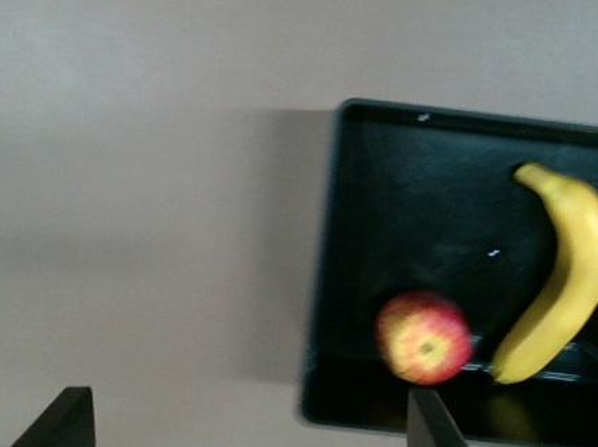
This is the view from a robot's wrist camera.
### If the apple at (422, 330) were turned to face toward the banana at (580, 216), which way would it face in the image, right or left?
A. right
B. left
A

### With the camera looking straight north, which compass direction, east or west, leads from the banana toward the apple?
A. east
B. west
B

